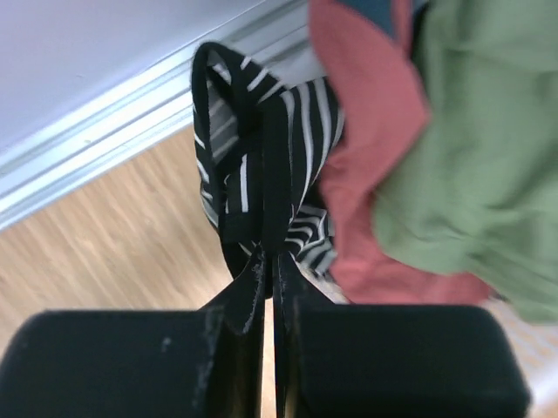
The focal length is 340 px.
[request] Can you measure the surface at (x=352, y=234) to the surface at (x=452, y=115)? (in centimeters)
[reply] 9 cm.
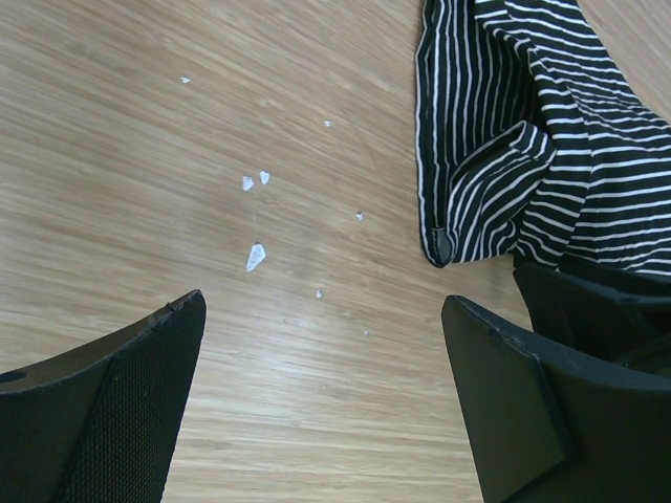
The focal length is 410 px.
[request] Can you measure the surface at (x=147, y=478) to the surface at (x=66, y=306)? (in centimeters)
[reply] 12 cm.
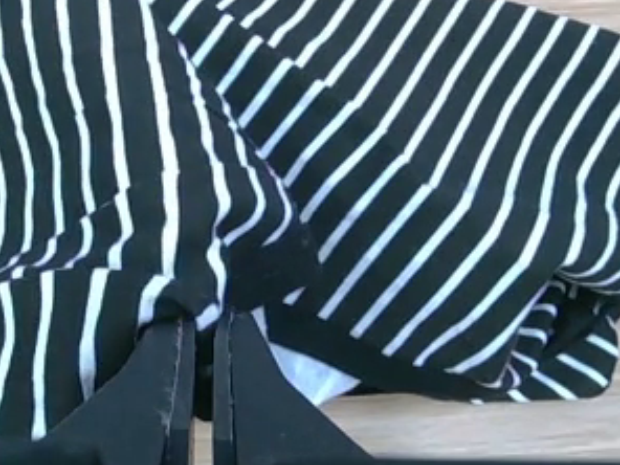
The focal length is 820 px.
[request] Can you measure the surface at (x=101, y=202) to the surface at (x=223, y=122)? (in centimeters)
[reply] 3 cm.
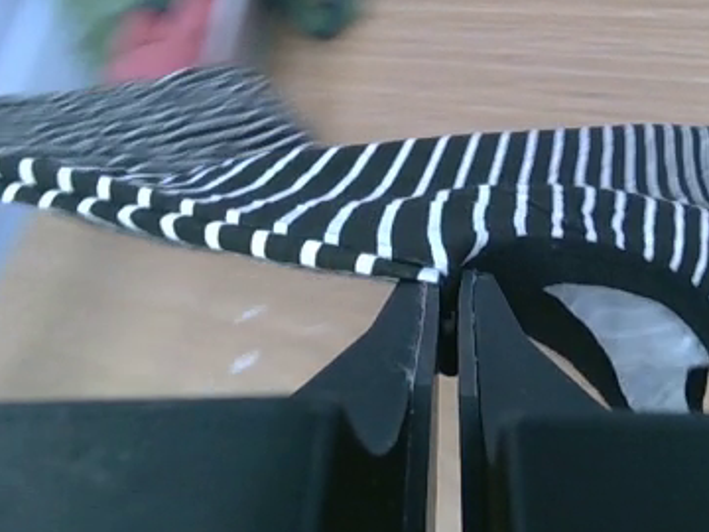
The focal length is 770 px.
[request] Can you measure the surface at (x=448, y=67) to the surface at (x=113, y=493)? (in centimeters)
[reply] 68 cm.
